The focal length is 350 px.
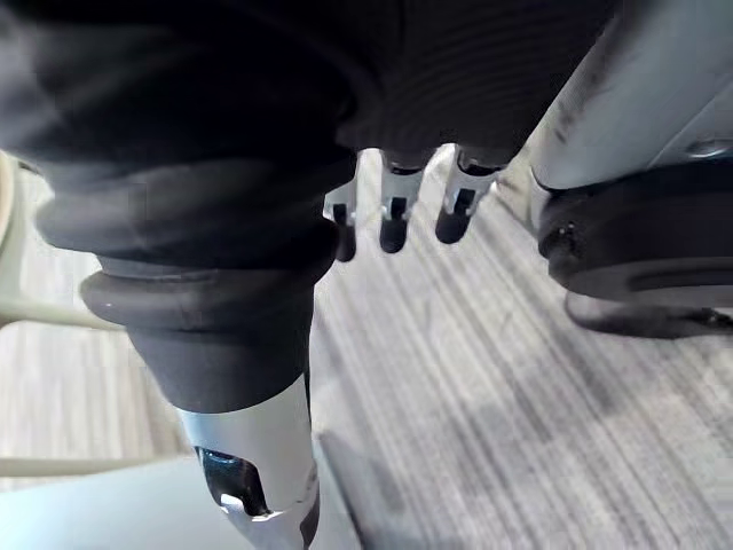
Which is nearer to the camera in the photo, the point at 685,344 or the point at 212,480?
the point at 212,480

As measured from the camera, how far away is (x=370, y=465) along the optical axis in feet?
1.676

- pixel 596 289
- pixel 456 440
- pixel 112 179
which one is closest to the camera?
pixel 112 179

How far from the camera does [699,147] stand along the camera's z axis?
0.452 feet

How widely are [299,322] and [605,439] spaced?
415 millimetres

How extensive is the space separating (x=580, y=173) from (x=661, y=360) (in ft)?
0.942

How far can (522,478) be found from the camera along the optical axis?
0.392m

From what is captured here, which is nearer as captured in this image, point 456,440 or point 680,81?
point 680,81

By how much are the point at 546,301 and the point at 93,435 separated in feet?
4.474

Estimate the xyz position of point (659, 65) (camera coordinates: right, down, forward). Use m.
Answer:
(0.094, -0.070, 0.107)

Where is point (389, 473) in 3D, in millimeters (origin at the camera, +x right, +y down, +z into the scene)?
(43, 264, 491)

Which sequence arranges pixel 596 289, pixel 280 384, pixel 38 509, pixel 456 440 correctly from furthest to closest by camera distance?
pixel 456 440 > pixel 38 509 > pixel 596 289 > pixel 280 384

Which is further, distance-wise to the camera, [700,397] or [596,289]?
[700,397]

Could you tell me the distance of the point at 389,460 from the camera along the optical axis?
0.494 m

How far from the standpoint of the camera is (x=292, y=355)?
7.4 centimetres

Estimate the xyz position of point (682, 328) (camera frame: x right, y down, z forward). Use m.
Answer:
(0.312, 0.039, 0.332)

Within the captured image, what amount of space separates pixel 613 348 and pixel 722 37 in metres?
0.341

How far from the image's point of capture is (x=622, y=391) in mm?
352

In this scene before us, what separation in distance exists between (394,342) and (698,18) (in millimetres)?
457

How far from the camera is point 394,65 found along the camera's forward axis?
0.058 m

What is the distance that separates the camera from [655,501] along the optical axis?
32.4 cm

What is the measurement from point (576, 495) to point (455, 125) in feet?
1.422

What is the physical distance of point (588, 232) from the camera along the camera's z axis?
0.175 metres
